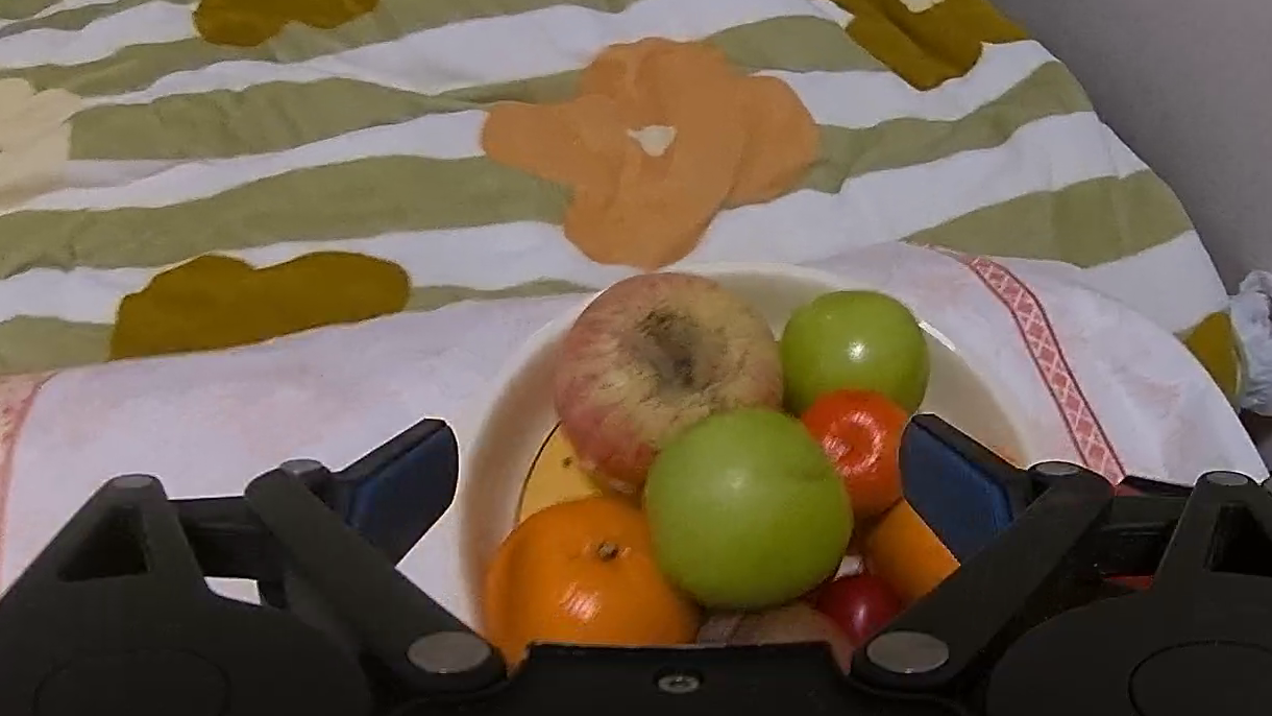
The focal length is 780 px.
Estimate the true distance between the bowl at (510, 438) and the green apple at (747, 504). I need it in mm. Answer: A straight line from the bowl at (510, 438) to the green apple at (747, 504) would be 104 millimetres long.
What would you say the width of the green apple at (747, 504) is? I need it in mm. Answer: The physical width of the green apple at (747, 504) comes out to 51 millimetres.
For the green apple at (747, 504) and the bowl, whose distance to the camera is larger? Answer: Of the green apple at (747, 504) and the bowl, the one with the larger depth is the bowl.
